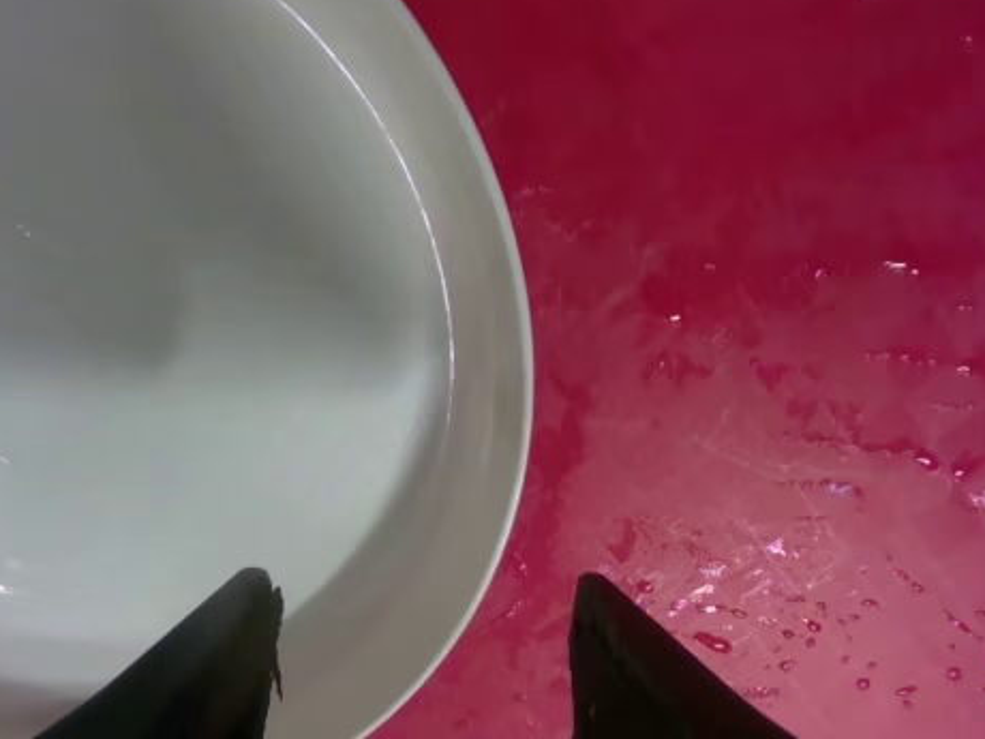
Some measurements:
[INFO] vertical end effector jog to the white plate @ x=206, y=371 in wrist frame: Up 1.2 centimetres
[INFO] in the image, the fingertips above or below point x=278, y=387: Below
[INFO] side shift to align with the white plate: Left 4.1 centimetres
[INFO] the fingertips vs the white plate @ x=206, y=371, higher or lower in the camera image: Lower
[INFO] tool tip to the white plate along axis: 4.7 centimetres
